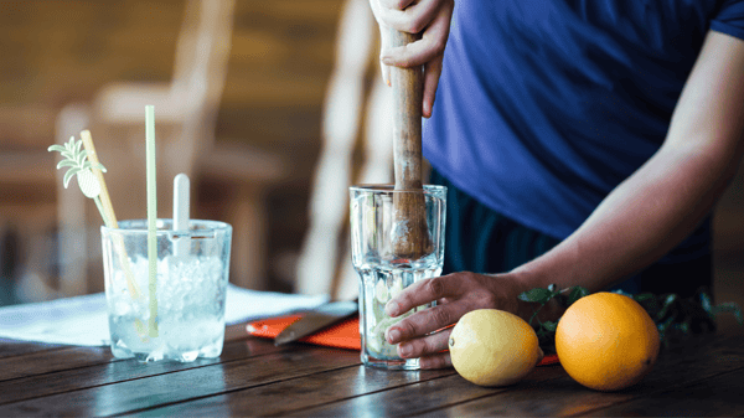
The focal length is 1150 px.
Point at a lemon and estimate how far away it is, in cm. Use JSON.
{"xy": [494, 347], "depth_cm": 87.2}
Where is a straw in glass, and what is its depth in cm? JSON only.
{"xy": [150, 216], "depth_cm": 95.4}
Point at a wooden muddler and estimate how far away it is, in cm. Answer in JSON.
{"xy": [408, 159], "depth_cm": 94.6}
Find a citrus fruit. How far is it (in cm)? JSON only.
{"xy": [606, 341], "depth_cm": 86.8}
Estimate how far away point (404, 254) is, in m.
0.93
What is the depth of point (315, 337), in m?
1.04
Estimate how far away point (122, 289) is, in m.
0.96
